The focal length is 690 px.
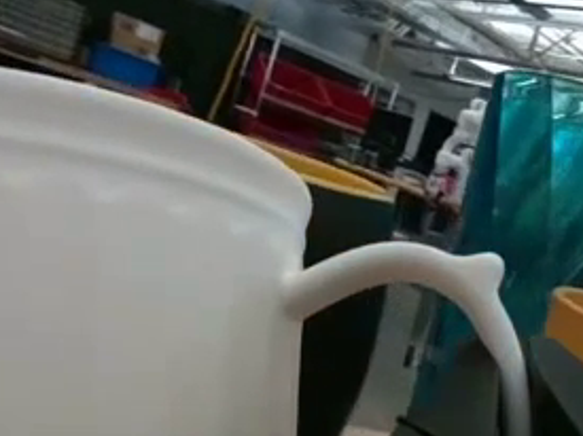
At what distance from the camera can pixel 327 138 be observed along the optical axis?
4998 millimetres

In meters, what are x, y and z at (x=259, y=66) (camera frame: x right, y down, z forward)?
(-0.186, -1.020, 4.827)

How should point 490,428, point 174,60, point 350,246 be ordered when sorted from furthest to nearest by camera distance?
point 174,60 → point 350,246 → point 490,428

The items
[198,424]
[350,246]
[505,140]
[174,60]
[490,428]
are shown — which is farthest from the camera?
[174,60]

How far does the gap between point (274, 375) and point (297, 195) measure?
0.027m

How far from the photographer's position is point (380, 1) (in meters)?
5.239

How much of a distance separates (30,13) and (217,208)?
4325 millimetres

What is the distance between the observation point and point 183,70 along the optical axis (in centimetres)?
454.5

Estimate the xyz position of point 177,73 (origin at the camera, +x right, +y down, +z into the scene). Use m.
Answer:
(-0.671, -0.892, 4.515)

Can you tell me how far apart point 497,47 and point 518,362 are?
544.6 centimetres

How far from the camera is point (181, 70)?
4536 millimetres

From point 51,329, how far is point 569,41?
543.4 centimetres

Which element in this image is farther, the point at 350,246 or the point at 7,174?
the point at 350,246

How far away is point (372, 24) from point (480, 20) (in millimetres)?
828

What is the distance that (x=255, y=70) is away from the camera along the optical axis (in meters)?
4.808

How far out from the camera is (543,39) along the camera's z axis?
4.992m

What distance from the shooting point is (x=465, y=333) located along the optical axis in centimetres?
21.8

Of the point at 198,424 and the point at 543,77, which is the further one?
the point at 543,77

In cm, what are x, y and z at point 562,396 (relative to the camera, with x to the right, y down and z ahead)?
(3.2, 2.1, 7.5)

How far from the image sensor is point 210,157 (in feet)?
0.304

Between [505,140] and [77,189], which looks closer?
[77,189]

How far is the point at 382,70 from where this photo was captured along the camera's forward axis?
5287 millimetres
